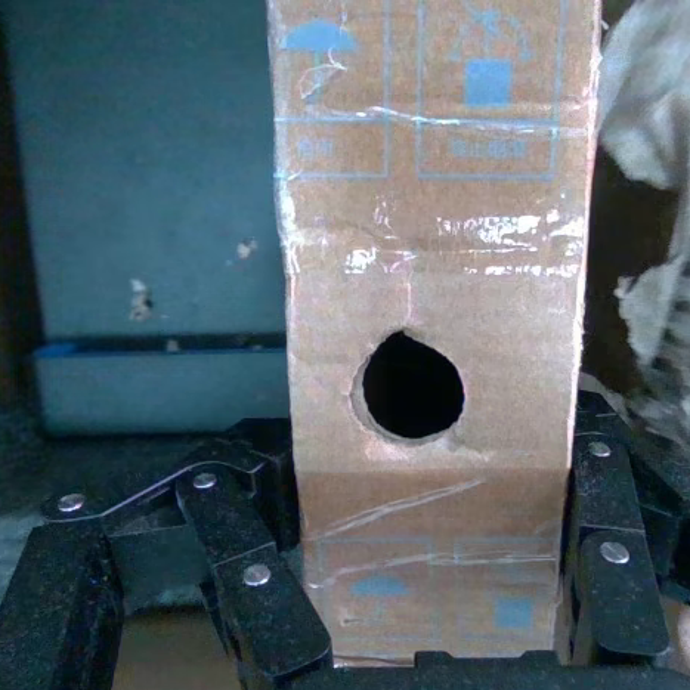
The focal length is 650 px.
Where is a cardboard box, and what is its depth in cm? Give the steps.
Pixel: (435, 89)
Endpoints: (288, 330), (581, 330)
Apparent span = 581 - 288 = 293 px
True span: about 5.0 cm
Distance from the camera = focal length * true span / apparent span = 650 * 5.0 / 293 = 11.1 cm
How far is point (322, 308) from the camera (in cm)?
11.0
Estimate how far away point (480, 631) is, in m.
0.126
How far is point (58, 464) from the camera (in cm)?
26.0
